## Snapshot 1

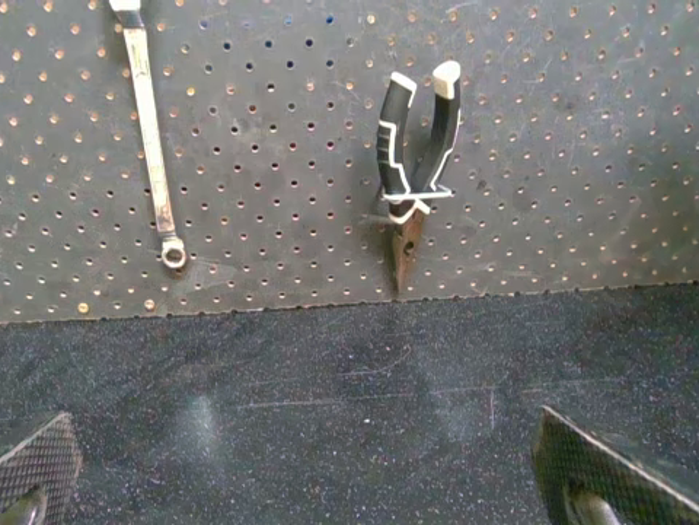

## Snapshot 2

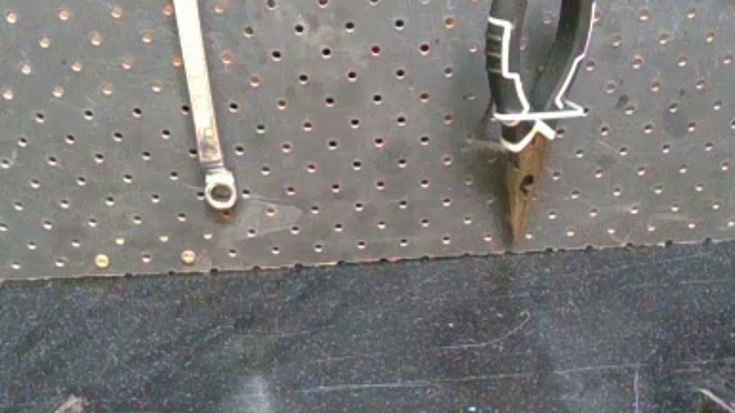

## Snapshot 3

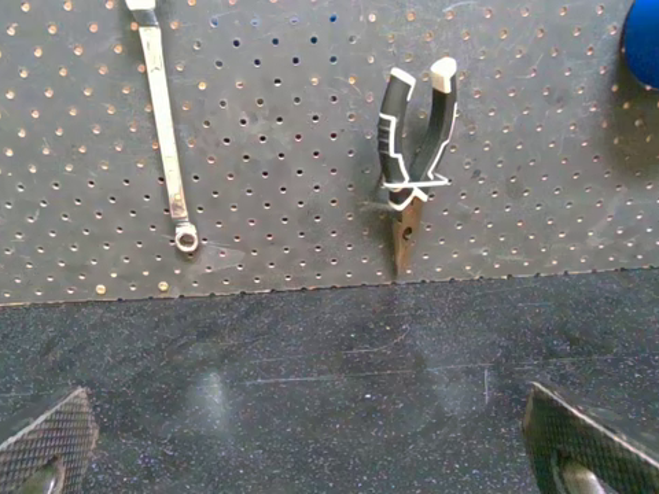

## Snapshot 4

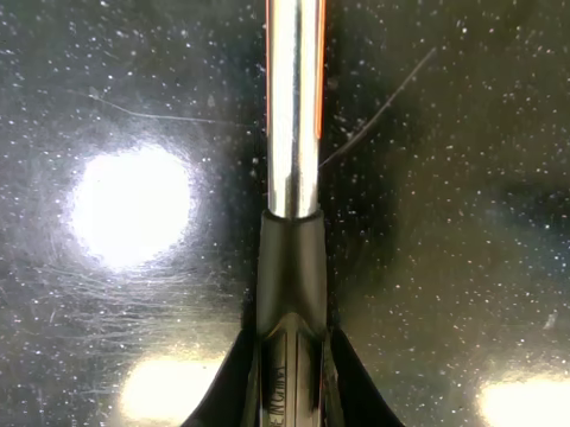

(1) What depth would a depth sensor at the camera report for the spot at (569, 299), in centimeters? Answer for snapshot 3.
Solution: 37.4
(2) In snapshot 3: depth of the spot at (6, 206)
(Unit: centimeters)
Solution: 31.8
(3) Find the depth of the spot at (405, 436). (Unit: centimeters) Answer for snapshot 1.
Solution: 27.9
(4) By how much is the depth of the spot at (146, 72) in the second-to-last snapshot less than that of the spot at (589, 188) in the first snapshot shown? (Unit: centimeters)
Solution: 8.4
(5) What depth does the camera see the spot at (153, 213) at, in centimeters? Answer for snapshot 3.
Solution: 33.6
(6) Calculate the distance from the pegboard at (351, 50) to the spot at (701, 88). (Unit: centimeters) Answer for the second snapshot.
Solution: 19.7
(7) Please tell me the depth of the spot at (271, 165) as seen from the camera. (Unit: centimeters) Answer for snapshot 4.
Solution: 9.1
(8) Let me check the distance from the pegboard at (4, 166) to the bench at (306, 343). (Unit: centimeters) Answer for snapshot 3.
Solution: 25.6
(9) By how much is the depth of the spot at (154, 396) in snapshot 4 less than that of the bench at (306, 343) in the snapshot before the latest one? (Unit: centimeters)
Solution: 20.9
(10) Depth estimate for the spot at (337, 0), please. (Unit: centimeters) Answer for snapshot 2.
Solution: 31.2
